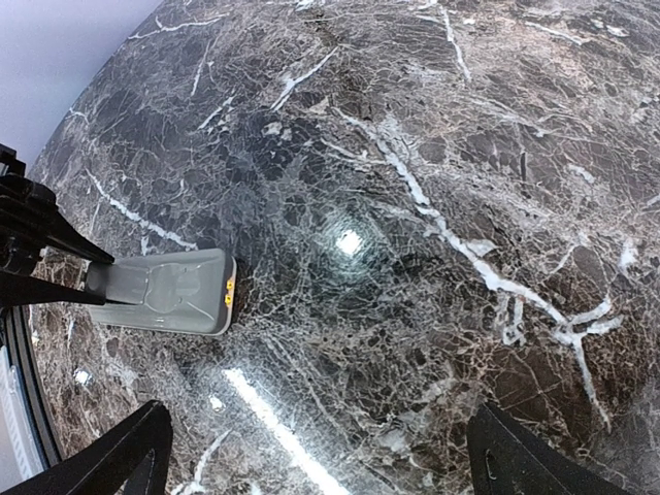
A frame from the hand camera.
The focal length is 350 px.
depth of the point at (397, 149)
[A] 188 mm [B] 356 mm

[A] 188 mm

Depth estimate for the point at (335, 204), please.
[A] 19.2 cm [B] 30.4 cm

[A] 19.2 cm

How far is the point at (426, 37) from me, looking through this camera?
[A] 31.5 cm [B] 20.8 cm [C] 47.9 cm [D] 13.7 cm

[B] 20.8 cm

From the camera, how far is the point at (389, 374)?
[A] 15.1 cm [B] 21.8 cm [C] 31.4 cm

[A] 15.1 cm

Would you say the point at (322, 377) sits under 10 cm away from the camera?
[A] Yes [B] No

[B] No

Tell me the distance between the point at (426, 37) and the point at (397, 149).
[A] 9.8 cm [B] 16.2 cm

[A] 9.8 cm

